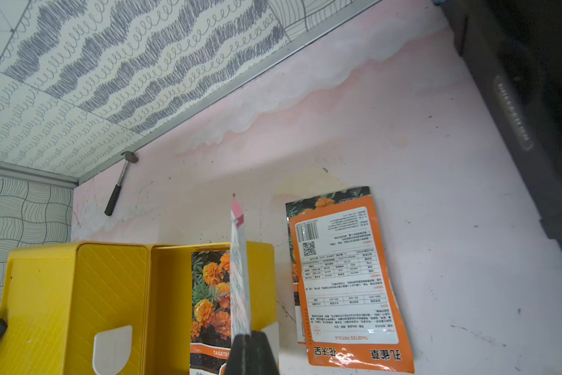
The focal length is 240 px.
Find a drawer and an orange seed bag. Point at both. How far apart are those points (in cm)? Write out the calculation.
Drawer: pixel (262, 281), depth ≈ 24.9 cm
Orange seed bag: pixel (348, 285), depth ≈ 28.9 cm
Difference in the image plane ≈ 10.6 cm
Depth difference = 28.9 - 24.9 = 4.0 cm
Total distance = √(difference in the image plane² + depth difference²) = √(10.6² + 4.0²) = 11.3 cm
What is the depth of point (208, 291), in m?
0.298
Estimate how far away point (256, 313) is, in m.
0.232
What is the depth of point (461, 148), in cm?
25.1
